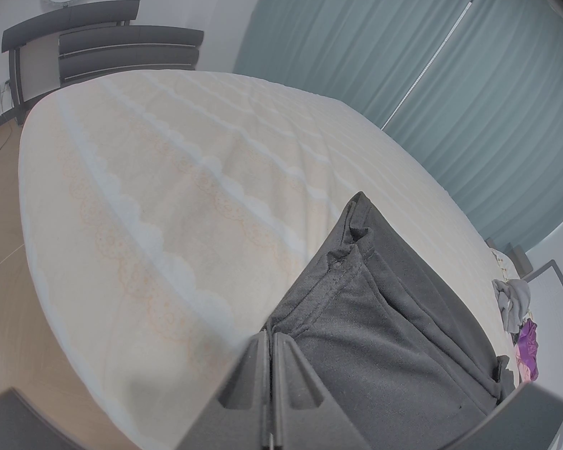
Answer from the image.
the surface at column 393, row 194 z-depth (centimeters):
31
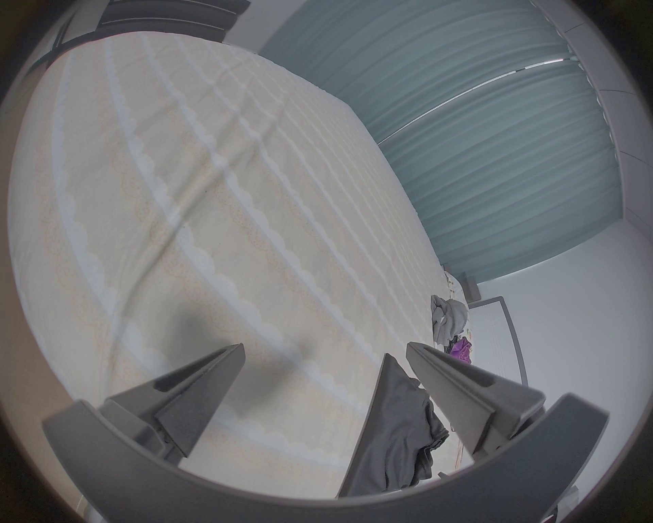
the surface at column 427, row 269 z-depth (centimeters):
75
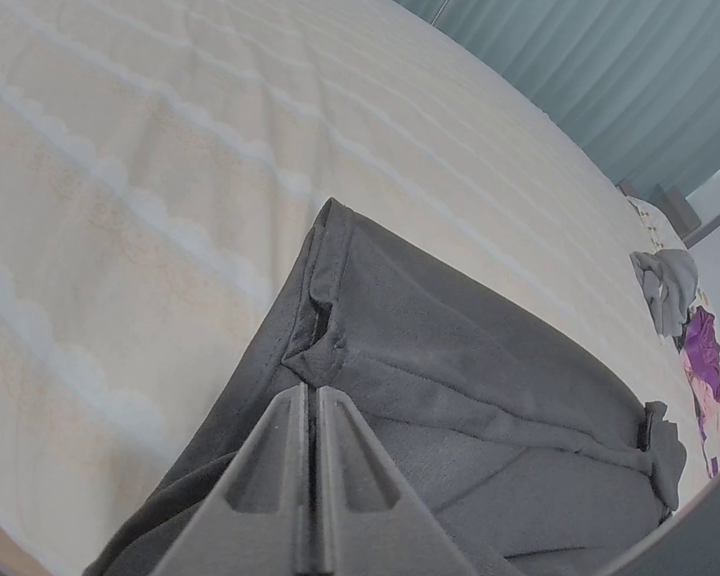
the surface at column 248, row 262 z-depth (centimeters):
14
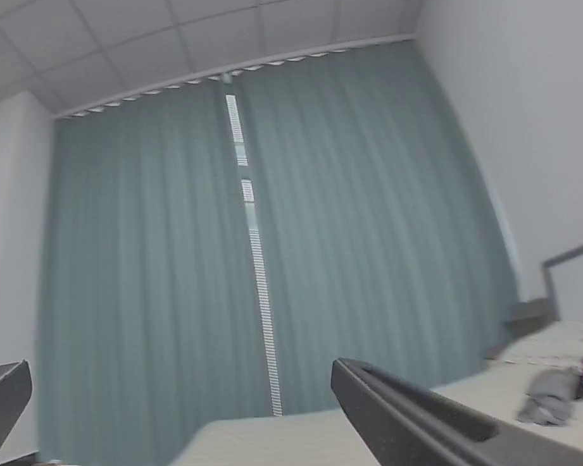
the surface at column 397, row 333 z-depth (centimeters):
197
